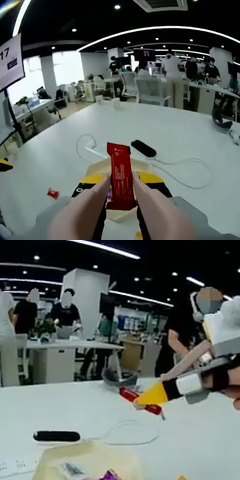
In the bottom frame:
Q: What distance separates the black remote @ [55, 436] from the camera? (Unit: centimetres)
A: 50.4 cm
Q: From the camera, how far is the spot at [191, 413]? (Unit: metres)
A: 0.788 m
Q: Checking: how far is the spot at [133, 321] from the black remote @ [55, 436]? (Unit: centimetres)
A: 570.3 cm
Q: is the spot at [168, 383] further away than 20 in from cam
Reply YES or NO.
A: NO
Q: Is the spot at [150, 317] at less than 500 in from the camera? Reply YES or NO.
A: YES
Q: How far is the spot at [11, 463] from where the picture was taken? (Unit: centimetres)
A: 38.8 cm
